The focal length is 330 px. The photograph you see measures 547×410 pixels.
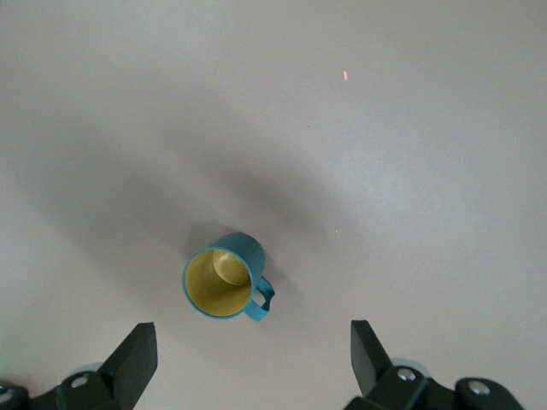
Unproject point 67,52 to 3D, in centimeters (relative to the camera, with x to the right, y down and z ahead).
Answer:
(-28.6, -21.2, 45.1)

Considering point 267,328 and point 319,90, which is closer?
point 319,90

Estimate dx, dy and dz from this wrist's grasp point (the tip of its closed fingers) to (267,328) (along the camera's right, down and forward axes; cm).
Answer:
(0.0, 10.7, 28.7)

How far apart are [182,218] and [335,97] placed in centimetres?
25.5

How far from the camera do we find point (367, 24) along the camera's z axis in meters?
0.391

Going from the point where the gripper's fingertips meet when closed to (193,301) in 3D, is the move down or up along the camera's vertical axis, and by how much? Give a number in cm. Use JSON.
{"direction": "down", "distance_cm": 4.6}

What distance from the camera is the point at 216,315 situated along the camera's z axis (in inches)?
14.05

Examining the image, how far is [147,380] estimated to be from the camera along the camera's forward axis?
5.49 inches

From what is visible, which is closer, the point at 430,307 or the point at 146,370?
the point at 146,370

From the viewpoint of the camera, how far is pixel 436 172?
1.302 ft

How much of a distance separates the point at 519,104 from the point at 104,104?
0.520 metres

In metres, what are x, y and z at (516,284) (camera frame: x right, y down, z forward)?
(0.292, 0.094, 0.397)

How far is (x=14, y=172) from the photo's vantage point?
483 millimetres

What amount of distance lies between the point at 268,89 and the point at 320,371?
380 mm

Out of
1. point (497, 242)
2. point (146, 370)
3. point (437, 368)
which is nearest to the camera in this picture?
point (146, 370)

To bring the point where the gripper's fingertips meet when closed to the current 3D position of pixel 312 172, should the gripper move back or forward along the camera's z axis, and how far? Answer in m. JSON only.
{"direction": "forward", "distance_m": 0.256}

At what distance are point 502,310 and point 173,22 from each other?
551 millimetres

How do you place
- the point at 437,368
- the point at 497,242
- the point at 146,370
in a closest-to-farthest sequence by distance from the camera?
the point at 146,370 → the point at 497,242 → the point at 437,368

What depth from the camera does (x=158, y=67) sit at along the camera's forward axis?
0.434 metres

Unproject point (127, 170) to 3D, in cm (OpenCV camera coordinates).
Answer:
(-20.5, -5.0, 45.7)

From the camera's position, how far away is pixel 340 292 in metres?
0.431

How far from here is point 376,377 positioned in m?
0.112

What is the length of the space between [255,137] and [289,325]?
25.5cm

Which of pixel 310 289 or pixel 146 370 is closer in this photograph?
pixel 146 370

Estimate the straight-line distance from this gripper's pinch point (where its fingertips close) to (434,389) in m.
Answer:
0.086

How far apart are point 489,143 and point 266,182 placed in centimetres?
27.0

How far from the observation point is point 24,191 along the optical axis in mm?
484
